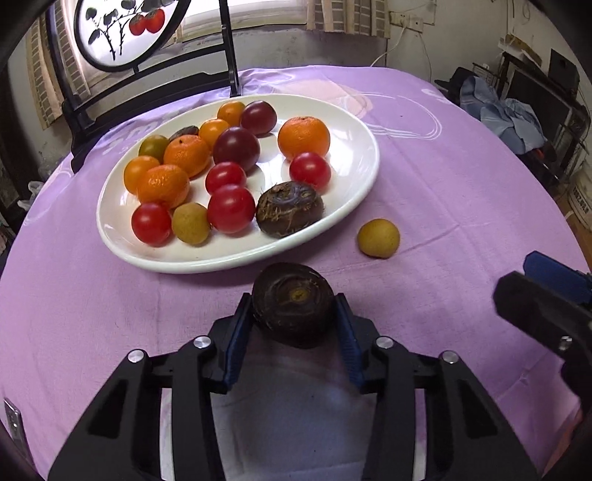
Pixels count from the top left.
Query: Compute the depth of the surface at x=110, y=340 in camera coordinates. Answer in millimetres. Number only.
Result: 110
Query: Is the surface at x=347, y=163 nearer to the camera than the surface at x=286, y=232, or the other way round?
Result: surface at x=286, y=232
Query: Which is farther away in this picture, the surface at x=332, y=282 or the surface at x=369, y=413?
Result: surface at x=332, y=282
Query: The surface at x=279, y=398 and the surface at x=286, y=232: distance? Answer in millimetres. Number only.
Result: 90
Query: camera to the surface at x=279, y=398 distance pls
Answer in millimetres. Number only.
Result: 97
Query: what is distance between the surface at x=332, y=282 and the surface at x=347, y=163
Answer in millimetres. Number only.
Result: 105
